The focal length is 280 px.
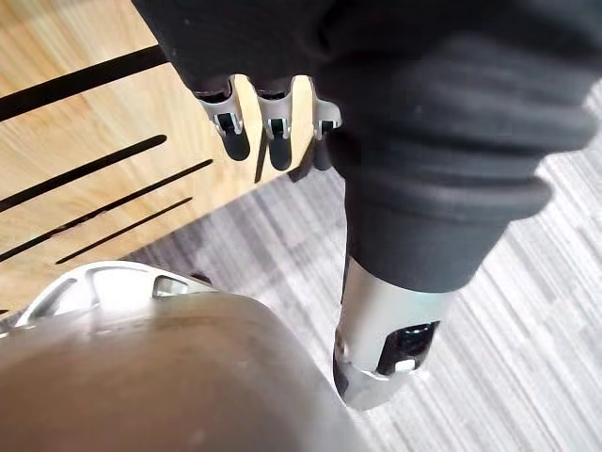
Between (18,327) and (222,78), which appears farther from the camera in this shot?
(18,327)

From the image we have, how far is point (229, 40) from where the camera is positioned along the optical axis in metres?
0.066

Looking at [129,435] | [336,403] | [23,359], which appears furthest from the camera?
[336,403]

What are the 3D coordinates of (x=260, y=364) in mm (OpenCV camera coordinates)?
(-17, 46, 100)

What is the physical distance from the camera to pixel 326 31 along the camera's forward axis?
54 mm

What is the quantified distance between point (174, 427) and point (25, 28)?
14.4cm

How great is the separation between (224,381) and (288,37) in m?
0.090

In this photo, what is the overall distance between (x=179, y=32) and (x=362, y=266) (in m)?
0.070

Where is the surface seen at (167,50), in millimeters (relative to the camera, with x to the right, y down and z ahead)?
(-38, -49, 76)

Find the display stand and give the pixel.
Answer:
(85, 142)

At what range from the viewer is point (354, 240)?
72 mm

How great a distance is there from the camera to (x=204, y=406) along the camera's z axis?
73 mm

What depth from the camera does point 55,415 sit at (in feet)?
0.216

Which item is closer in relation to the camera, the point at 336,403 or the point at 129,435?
the point at 129,435

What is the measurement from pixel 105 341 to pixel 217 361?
46 mm

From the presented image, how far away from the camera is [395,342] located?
79mm

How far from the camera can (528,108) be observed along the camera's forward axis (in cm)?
4.5

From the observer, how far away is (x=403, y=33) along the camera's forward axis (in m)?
0.044
